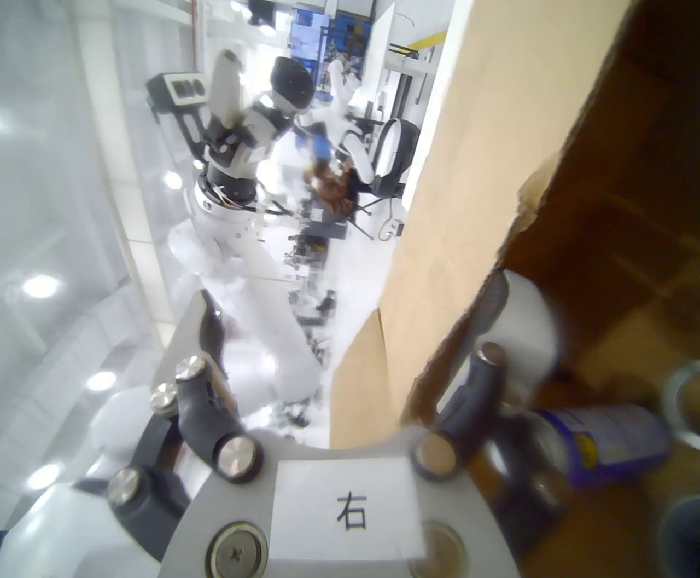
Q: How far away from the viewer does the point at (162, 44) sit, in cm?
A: 424.3 cm
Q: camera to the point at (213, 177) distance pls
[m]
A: 0.284 m
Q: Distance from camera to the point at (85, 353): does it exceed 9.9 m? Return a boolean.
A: False
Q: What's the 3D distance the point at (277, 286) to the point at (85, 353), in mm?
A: 6376 mm
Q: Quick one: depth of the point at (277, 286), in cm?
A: 45.2 cm
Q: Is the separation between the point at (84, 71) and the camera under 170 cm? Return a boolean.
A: False
